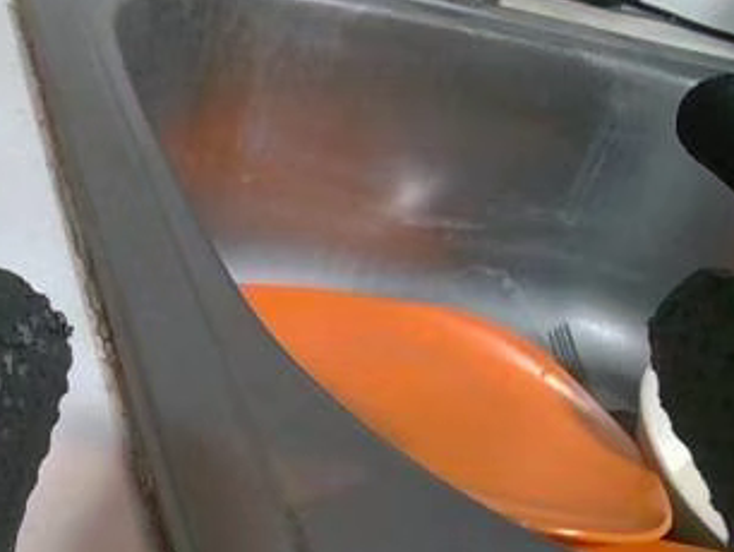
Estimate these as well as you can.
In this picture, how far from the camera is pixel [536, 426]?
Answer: 498 millimeters
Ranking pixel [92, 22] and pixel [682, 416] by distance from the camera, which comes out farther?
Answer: Pixel [92, 22]
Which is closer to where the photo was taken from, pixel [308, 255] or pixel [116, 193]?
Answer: Pixel [116, 193]
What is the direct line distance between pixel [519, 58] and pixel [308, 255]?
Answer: 152 millimeters
